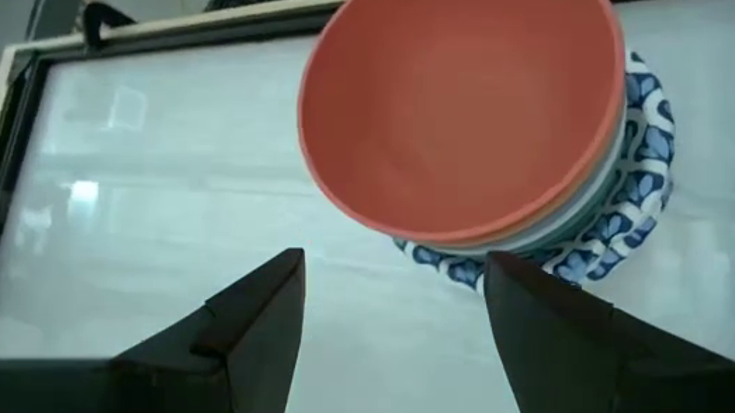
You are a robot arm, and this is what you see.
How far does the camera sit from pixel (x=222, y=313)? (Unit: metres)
Approximately 0.072 metres.

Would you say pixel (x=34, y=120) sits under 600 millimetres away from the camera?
no

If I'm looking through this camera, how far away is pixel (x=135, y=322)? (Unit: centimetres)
The depth is 49.9 centimetres.

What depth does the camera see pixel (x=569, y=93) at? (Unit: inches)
Maybe 8.8 inches.

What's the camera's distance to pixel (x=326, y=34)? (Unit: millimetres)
It's 247 millimetres away.

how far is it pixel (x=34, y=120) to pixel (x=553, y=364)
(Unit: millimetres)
About 868 millimetres apart.

